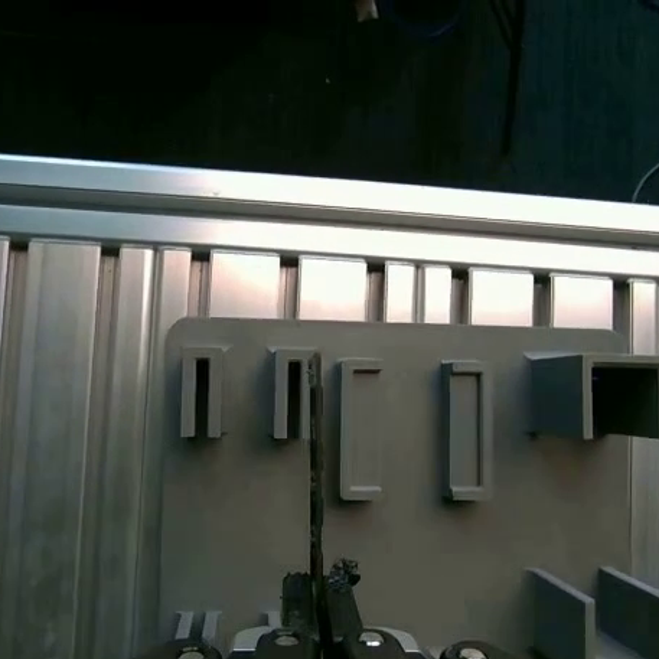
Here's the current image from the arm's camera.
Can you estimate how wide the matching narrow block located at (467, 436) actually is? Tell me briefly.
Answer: 2.0 cm wide.
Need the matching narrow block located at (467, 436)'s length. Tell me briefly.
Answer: Somewhere around 5.8 cm.
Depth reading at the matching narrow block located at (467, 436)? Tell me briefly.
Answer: About 24.1 cm from the camera.
